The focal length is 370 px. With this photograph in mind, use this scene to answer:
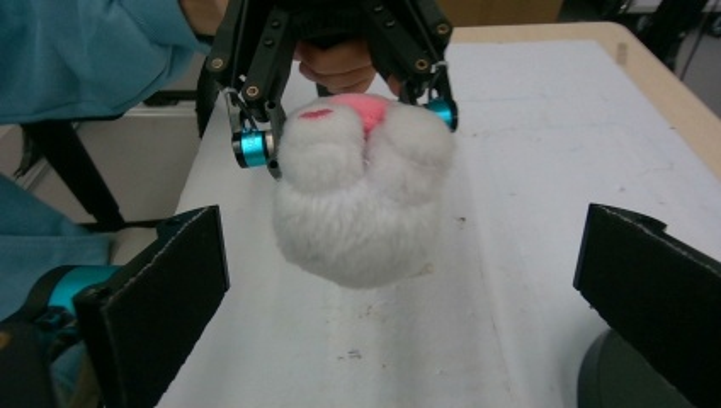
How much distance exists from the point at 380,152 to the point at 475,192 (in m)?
0.27

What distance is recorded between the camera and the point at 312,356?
0.25m

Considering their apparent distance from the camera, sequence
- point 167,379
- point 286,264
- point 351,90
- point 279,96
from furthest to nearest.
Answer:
point 286,264 → point 351,90 → point 279,96 → point 167,379

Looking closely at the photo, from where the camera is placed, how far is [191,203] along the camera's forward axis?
344mm

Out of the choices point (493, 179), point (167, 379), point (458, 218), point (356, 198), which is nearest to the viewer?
point (167, 379)

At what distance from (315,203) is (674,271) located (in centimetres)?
7.2

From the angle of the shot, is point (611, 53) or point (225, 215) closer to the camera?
point (225, 215)

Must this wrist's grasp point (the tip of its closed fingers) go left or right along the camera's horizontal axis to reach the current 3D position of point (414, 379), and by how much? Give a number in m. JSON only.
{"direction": "right", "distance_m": 0.026}

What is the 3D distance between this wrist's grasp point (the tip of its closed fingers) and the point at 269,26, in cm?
11.6

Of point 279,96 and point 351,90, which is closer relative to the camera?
point 279,96

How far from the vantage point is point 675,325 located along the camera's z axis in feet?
0.21

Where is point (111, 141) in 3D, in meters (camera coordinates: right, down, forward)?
(-0.984, -0.243, 1.451)

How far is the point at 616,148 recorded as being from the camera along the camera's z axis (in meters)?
0.37

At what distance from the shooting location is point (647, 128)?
15.46 inches

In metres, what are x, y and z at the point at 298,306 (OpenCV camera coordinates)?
(-0.046, 0.077, 0.275)

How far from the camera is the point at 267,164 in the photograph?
0.16 m

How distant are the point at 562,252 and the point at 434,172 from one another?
0.848 feet

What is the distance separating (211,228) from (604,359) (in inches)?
10.62

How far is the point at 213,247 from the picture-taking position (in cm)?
8.7

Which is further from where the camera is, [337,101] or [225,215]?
[225,215]

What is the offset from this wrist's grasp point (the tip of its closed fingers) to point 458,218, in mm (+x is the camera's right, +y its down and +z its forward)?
(77, 7, 211)

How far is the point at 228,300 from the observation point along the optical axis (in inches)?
11.06

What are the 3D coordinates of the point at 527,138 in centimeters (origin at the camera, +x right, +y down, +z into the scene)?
(17.7, -6.8, 38.8)

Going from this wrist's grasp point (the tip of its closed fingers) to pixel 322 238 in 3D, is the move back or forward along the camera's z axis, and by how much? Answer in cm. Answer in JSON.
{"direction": "back", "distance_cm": 2.1}

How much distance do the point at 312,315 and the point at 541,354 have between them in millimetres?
161

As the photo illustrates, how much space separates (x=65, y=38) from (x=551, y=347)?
1.468ft

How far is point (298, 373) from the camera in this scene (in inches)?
9.68
